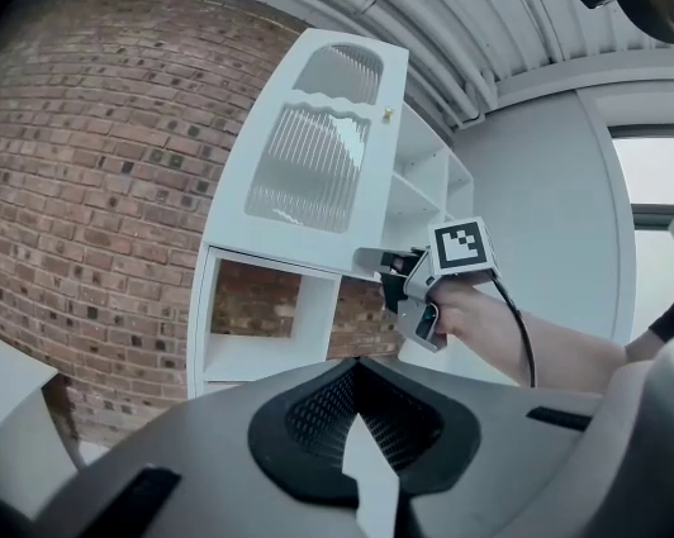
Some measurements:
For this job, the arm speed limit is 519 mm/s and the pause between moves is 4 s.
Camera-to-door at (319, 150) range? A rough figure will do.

37 cm

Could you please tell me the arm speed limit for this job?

The arm speed limit is 519 mm/s.

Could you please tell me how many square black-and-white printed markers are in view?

There is one black-and-white marker in view.

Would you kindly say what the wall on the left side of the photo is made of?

The wall on the left is made of brick.

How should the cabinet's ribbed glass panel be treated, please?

Gently, without knocking or pressing it.

